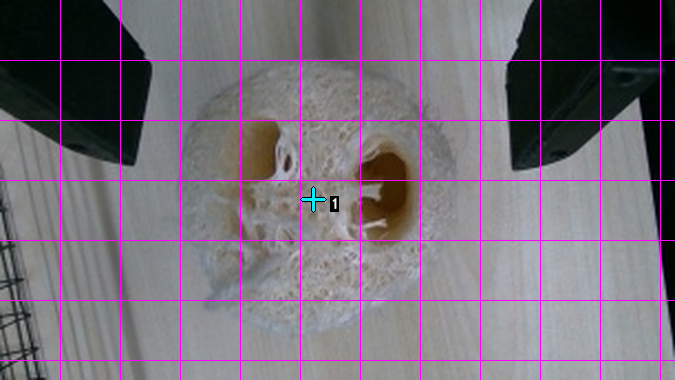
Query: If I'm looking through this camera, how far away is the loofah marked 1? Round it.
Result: Around 11 cm.
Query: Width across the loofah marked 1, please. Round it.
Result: Around 6 cm.
